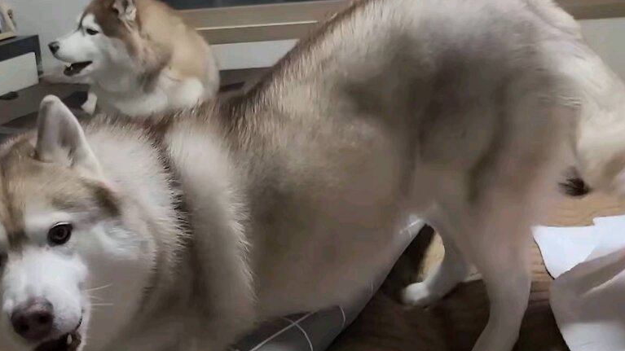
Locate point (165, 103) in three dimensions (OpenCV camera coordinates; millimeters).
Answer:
(-560, -272, 3186)

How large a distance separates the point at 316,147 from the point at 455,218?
0.30 meters

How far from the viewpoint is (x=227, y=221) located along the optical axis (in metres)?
1.41

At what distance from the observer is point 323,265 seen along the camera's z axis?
1.50m

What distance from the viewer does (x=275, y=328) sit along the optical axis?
152cm

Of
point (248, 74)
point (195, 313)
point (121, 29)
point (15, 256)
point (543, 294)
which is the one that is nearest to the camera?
point (15, 256)

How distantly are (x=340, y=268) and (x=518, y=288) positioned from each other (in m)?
0.33

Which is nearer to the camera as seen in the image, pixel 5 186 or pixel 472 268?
pixel 5 186

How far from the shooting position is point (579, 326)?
4.98 feet

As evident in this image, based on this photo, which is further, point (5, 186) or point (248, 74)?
point (248, 74)

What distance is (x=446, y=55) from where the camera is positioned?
1419mm

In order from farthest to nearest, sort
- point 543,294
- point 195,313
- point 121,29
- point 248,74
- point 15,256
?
1. point 248,74
2. point 121,29
3. point 543,294
4. point 195,313
5. point 15,256

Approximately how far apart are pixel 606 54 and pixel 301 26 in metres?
1.44

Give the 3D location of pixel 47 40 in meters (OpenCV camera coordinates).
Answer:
(-1.34, -0.68, 4.22)

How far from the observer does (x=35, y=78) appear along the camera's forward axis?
4.08 metres

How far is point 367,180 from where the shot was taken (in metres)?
1.46

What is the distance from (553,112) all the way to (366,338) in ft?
1.80

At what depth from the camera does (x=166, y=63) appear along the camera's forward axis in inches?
127

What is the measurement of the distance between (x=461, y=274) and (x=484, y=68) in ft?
1.83

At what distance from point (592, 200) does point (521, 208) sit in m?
0.88

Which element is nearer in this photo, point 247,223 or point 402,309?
point 247,223

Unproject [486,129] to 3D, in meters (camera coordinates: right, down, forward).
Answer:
(0.29, -0.08, 1.44)

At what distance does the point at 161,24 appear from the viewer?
327cm
